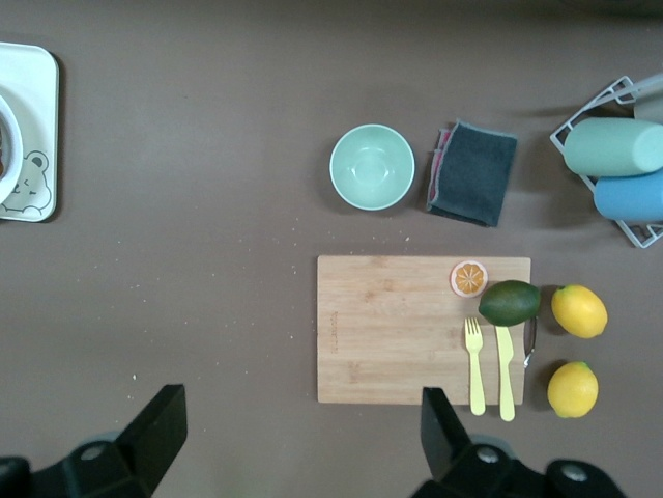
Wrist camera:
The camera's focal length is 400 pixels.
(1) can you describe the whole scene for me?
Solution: a grey-brown table is seen from above, with a wooden cutting board holding a citrus slice, a dark green fruit and a yellow-green fork and knife. two lemons sit to the right of the board, with a pale green bowl and a folded dark cloth above it. a white rack with cups is at the right edge, and a white tray with a bear drawing is at the left.
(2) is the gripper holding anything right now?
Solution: no, the black jaws are open and nothing is between them but the tabletop and part of the board's edge.
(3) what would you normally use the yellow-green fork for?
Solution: picking up and eating food
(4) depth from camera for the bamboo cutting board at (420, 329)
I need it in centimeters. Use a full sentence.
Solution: The bamboo cutting board at (420, 329) lies at roughly 63 cm from the camera.
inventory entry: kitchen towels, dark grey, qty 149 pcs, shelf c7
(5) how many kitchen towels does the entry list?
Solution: 149 pcs
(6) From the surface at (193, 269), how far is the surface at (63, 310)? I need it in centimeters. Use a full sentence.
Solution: As the crow flies, the surface at (193, 269) to the surface at (63, 310) is 23 cm.
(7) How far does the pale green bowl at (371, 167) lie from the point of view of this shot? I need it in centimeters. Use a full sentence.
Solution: The distance from the camera to the pale green bowl at (371, 167) comes out to 61 cm.
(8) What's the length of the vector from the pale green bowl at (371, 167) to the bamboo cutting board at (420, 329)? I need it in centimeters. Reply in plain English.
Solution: Straight-line distance, the pale green bowl at (371, 167) to the bamboo cutting board at (420, 329): 26 cm.
